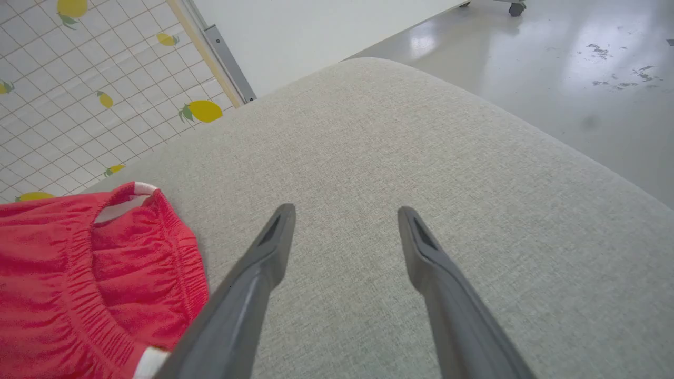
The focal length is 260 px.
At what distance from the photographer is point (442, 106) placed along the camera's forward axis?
0.869 feet

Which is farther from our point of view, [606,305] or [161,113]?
[161,113]

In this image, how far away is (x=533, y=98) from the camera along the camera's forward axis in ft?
2.331

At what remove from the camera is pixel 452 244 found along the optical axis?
0.164m

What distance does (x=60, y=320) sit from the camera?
0.456 feet

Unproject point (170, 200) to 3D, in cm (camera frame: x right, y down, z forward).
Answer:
(-16.6, 1.3, 25.8)

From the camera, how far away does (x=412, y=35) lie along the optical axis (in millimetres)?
1194

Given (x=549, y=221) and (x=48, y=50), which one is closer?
(x=549, y=221)

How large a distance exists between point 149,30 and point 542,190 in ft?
2.826

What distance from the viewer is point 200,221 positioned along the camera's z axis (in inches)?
8.87

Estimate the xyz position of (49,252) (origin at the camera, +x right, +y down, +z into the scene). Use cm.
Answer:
(-18.9, 4.3, 16.3)

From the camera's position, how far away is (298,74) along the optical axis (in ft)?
3.347

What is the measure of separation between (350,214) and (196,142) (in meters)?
0.256

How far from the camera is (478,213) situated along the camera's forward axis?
17.4 centimetres

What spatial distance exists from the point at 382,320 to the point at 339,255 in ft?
0.155

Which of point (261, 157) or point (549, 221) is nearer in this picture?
point (549, 221)

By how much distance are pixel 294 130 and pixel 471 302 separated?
0.254m

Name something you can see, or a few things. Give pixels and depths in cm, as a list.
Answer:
- gathered waistband (79, 273): 15.5 cm
